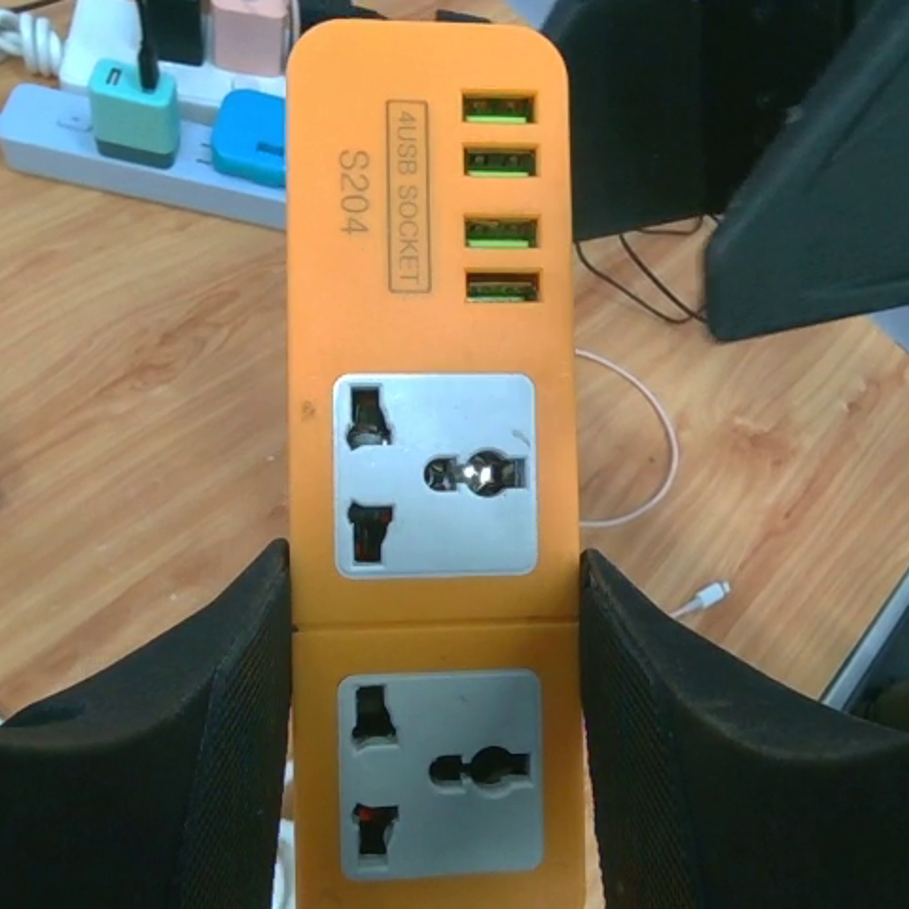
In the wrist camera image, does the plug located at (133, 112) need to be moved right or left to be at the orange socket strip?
right
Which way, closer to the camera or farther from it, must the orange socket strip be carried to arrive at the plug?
farther
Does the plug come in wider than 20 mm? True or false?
true
